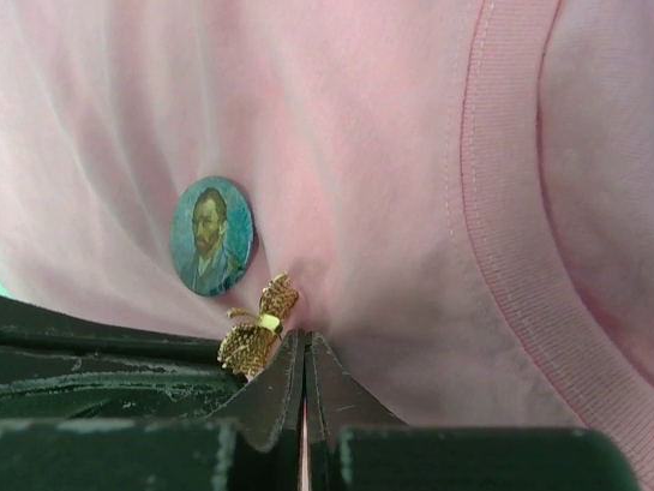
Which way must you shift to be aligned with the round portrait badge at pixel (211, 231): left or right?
Left
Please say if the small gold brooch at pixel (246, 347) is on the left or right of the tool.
Left
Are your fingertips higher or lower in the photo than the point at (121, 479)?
Higher
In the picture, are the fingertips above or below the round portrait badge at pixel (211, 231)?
Below
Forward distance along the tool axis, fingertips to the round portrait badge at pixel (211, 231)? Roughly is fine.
5 cm
